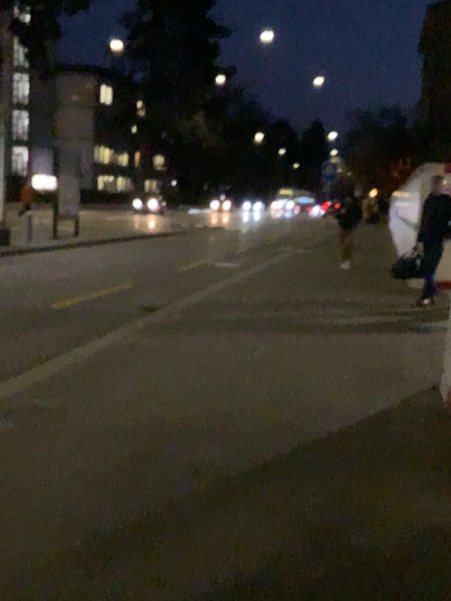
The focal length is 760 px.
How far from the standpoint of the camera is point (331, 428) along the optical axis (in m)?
4.65

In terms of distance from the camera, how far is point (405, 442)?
4.46m

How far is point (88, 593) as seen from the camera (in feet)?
8.47

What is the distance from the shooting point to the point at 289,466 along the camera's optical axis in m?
3.93

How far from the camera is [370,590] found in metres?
2.74

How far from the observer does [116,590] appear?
2613mm

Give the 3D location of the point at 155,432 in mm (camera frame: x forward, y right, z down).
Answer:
(4404, -408, 765)

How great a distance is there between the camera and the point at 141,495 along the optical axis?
11.4ft

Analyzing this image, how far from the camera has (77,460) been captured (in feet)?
12.7

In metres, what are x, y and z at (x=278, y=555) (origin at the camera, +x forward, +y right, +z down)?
(2.96, 0.21, 0.99)

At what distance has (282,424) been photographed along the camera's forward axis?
4.68 m
